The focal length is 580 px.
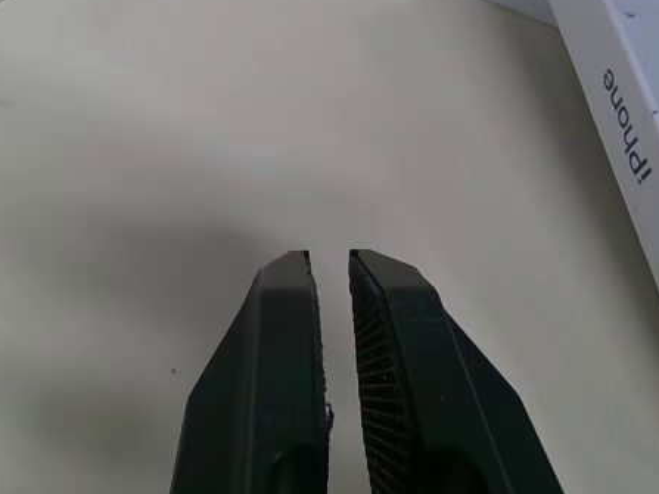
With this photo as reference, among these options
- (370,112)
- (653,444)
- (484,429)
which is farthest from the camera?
(370,112)

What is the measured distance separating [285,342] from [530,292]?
93 millimetres

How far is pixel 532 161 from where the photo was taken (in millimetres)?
163

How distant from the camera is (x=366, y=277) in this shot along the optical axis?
3.27 inches

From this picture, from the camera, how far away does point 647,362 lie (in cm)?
13.7

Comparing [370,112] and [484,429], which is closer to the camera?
[484,429]

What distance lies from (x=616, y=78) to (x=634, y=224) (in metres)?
0.035

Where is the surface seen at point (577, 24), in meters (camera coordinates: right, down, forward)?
(0.064, -0.058, 0.153)

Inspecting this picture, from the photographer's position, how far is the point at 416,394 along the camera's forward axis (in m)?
0.064

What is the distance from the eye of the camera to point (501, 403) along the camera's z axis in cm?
6.6

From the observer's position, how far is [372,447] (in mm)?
79

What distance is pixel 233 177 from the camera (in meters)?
0.156

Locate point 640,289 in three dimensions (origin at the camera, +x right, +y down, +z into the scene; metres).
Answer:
(0.074, 0.010, 0.146)

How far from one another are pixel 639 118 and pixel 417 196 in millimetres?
53

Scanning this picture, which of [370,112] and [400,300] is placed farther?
[370,112]

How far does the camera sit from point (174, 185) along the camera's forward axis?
154mm

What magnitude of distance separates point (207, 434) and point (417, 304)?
30mm

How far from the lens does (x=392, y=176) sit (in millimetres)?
159

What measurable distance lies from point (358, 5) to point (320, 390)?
0.524ft

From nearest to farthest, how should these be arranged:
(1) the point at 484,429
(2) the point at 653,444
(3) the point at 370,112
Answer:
(1) the point at 484,429, (2) the point at 653,444, (3) the point at 370,112

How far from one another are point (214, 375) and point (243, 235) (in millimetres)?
82

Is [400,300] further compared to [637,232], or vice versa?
[637,232]

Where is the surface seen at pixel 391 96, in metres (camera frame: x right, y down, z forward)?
(0.018, -0.045, 0.173)
